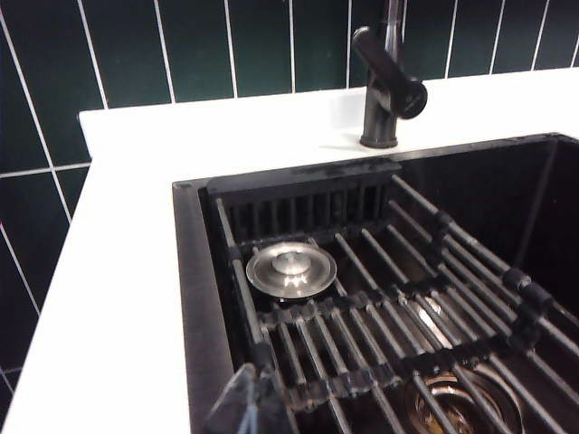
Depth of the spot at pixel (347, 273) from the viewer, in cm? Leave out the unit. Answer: 42.0
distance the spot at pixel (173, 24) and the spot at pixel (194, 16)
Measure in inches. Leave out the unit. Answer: 1.0
